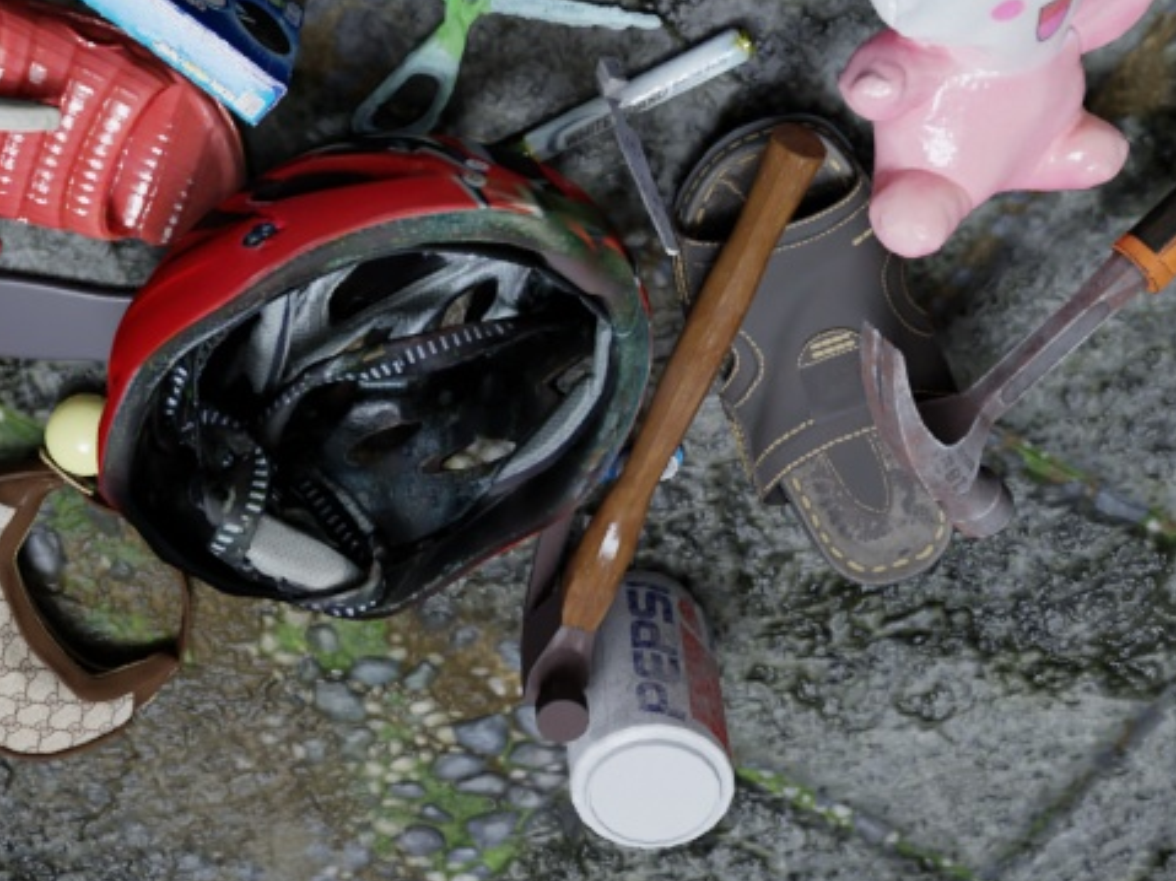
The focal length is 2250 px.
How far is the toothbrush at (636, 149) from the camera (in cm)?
94.1
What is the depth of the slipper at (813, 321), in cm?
105.6
